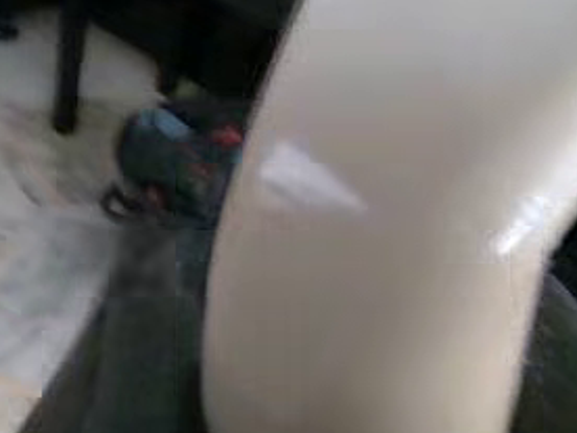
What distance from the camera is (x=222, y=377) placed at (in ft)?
0.196

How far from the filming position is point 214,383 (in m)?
0.060

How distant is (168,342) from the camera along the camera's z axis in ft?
0.202

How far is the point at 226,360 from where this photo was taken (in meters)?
0.059

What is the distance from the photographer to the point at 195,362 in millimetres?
62

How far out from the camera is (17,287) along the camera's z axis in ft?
3.527

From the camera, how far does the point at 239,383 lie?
2.33 inches

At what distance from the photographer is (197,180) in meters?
0.905
